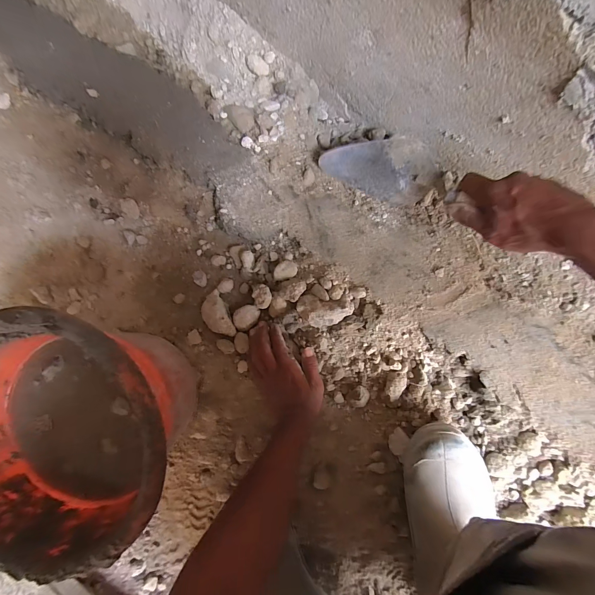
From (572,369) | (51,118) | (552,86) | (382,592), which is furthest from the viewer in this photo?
(51,118)

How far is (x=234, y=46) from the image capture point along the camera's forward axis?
1.522 ft

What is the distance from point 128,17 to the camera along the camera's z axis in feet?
1.716

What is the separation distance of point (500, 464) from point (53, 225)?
2.649 feet

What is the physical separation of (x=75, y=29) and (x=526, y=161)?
758 mm

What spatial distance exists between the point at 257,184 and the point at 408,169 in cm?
22.1

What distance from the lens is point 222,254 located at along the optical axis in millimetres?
504

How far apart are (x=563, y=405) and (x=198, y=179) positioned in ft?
2.029

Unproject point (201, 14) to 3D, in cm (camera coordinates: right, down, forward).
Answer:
(-14.5, -42.9, 46.1)

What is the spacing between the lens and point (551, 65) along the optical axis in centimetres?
26.8

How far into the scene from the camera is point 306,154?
0.490 meters

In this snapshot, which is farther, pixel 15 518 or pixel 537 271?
pixel 537 271

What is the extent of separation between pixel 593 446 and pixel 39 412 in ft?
2.417

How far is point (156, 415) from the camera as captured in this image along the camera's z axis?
0.309 metres

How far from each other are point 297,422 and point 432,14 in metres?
0.482

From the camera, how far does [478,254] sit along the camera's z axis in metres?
0.458

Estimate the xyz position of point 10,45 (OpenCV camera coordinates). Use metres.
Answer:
(-0.516, -0.454, 0.549)

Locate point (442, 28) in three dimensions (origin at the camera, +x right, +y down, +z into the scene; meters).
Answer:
(0.142, -0.262, 0.297)

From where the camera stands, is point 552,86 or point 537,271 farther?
point 537,271

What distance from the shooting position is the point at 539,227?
29.7 cm

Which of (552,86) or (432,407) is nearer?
(552,86)

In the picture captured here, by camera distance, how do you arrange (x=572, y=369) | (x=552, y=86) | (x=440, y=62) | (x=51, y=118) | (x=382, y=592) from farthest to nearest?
(x=51, y=118)
(x=382, y=592)
(x=572, y=369)
(x=440, y=62)
(x=552, y=86)

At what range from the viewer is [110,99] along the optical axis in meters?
0.504
